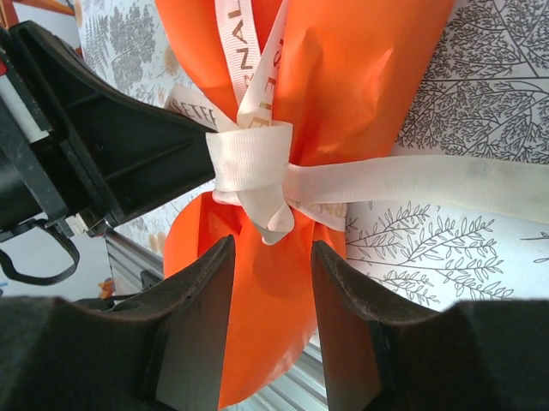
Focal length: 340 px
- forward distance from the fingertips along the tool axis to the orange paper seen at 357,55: 2.0in
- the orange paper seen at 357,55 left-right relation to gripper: right
